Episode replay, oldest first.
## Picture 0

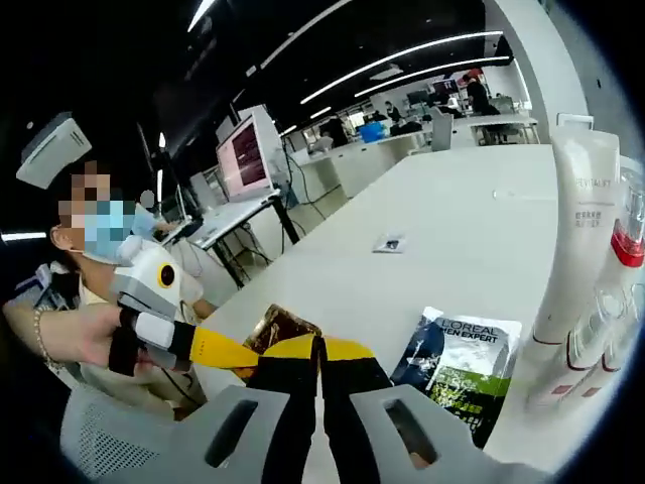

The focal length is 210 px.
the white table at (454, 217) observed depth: 14 in
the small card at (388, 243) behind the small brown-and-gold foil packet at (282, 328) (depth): 10 in
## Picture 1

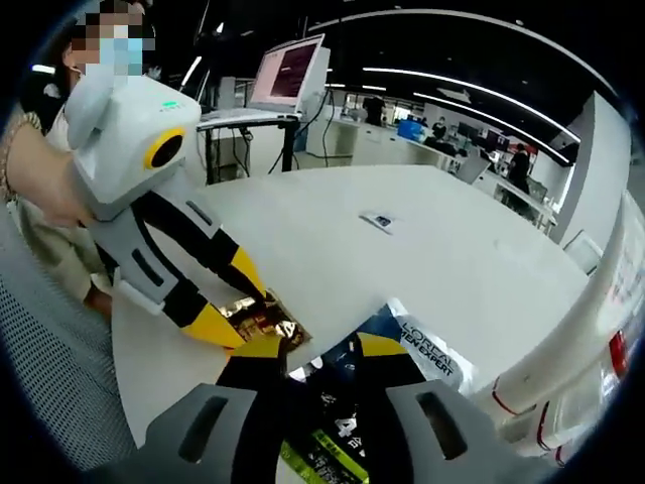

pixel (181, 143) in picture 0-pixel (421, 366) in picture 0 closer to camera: Pixel (421, 366) in picture 0
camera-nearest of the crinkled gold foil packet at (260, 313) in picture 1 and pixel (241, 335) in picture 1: Pixel (241, 335) in picture 1
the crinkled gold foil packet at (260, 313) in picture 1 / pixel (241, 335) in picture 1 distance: 1 in
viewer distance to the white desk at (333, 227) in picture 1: 12 in
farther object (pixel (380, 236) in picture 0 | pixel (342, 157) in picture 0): Pixel (342, 157) in picture 0
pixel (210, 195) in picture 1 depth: 13 in
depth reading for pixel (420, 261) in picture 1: 10 in
